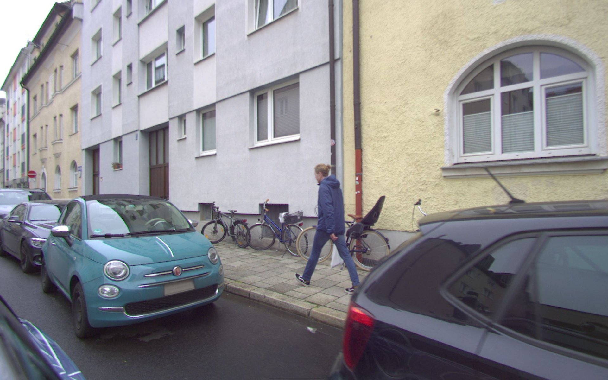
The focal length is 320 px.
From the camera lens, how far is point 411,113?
17.1ft

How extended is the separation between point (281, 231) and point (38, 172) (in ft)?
93.2

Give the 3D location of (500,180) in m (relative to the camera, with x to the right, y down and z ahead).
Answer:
(2.83, -0.11, 4.43)

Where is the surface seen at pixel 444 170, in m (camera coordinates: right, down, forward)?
(2.25, -0.27, 4.88)

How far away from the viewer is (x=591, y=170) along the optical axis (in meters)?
3.79

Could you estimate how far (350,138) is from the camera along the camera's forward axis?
606 centimetres

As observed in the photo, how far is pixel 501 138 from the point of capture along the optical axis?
4591mm

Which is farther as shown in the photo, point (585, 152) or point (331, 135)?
point (331, 135)

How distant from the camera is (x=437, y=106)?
498cm

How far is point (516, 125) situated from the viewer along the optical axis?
14.8 feet

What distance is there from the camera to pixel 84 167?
674 inches

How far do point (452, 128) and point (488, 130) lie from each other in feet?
1.67

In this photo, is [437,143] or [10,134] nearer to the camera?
[437,143]

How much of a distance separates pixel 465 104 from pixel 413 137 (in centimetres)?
89

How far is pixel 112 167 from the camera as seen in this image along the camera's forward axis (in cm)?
1420

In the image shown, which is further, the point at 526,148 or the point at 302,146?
the point at 302,146

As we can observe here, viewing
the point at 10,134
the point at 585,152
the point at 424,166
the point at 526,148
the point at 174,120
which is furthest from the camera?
the point at 10,134

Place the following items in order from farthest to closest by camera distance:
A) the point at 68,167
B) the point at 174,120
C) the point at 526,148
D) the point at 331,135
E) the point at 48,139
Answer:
the point at 48,139
the point at 68,167
the point at 174,120
the point at 331,135
the point at 526,148

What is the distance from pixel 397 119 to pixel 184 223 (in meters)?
3.81

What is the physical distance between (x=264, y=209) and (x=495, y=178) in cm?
449

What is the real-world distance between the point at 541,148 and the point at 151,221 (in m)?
5.54

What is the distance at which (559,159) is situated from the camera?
3937 mm

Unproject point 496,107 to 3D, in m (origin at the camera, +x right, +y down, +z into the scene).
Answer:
(2.89, -1.15, 4.64)
